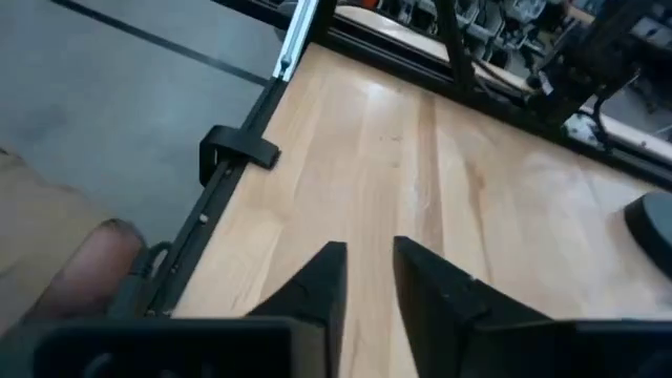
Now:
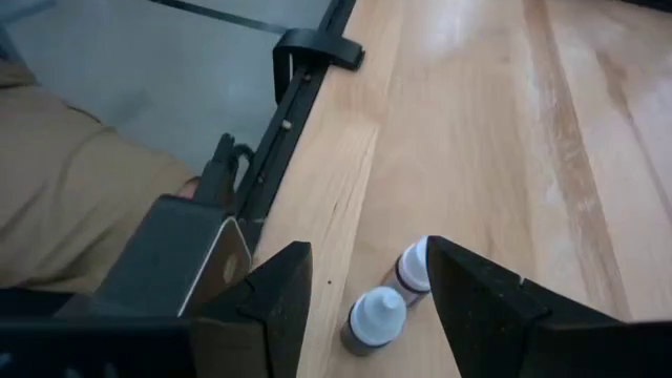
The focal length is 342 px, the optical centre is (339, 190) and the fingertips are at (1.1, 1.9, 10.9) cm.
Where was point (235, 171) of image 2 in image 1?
[151, 270]
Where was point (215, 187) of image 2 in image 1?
[129, 297]
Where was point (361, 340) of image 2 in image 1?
out of view
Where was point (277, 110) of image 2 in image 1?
[199, 199]
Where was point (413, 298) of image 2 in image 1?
out of view
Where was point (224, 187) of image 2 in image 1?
[137, 294]
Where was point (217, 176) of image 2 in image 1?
[132, 288]
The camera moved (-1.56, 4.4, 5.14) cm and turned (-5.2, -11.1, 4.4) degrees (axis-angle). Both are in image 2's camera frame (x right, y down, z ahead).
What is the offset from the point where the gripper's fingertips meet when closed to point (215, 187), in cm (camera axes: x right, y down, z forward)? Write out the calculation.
In image 1: (129, 297)
Lens distortion: small
With the camera's turn undone = (129, 297) rotated by (5.2, 11.1, -4.4) degrees = (222, 268)
Disparity in y = 268 − 187 = 81 px
Pixels from centre = 268 − 190 = 78 px
Depth = (focal length × move down − pixels from centre × move ahead) / disparity = (342 × 4.4 − 78 × 5.14) / 81 = (1504.8 − 400.92) / 81 = 1103.88 / 81 = 13.6 cm
Right of the camera = (x − centre x) × depth / focal length = (215 − 339) × 13.6 / 342 = -4.9 cm
Down from the camera = (y − centre y) × depth / focal length = (187 − 190) × 13.6 / 342 = -0.1 cm
From the fingertips = (right, down, depth) − fingertips = (-4.9, -0.1, 13.6) − (1.1, 1.9, 10.9) = (-6.0, -2.0, 2.7) cm
If I closed now, would that point be between the fingertips? no
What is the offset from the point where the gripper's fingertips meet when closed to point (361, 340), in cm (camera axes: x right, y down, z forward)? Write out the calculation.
In image 1: out of view, so can't triangulate
Depth ≈ 11.9 cm
Right of the camera = (x − centre x) × depth / focal length = (361 − 339) × 11.9 / 342 = 0.8 cm
Down from the camera = (y − centre y) × depth / focal length = (340 − 190) × 11.9 / 342 = 5.2 cm
From the fingertips = (right, down, depth) − fingertips = (0.8, 5.2, 11.9) − (1.1, 1.9, 10.9) = (-0.3, 3.3, 1.0) cm
If I closed now, would that point be between the fingertips? no
